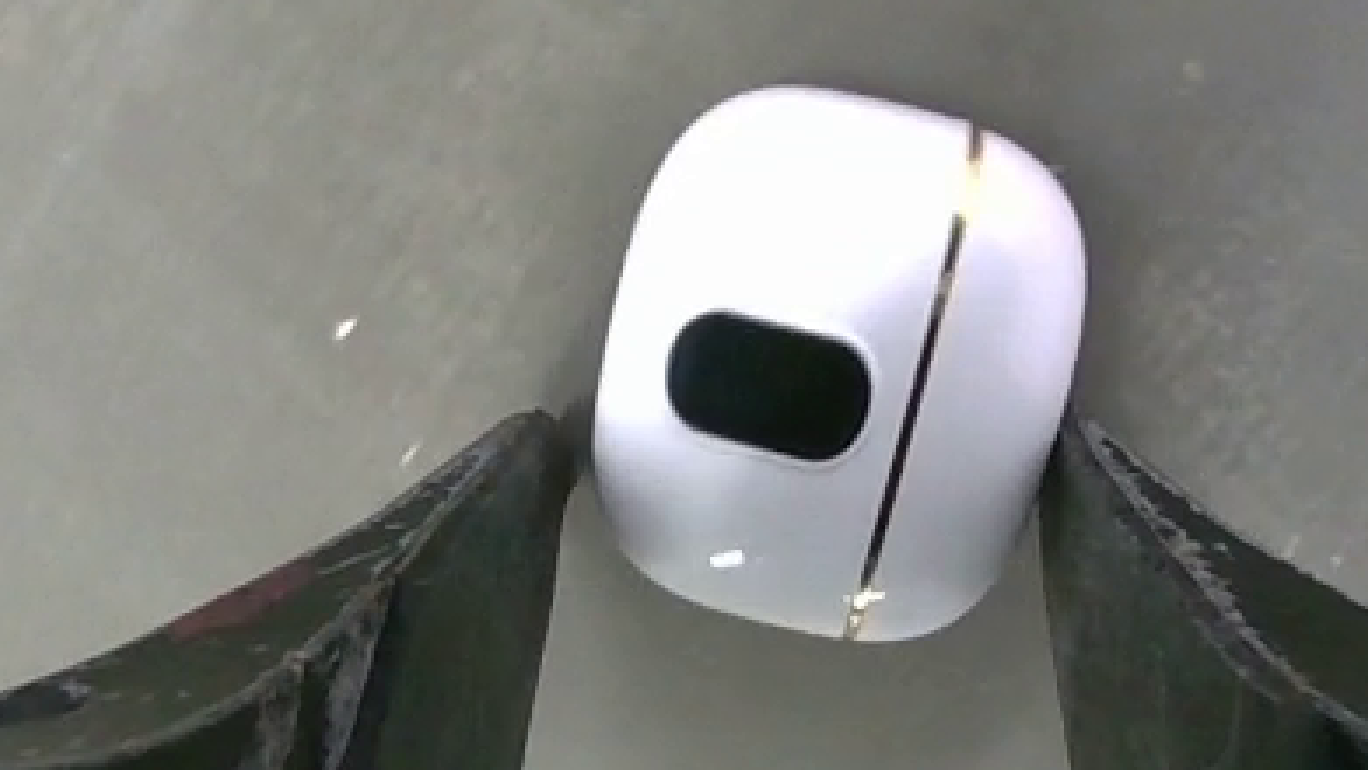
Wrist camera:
width across the white charging case: 45 mm
the white charging case z distance from camera: 129 mm
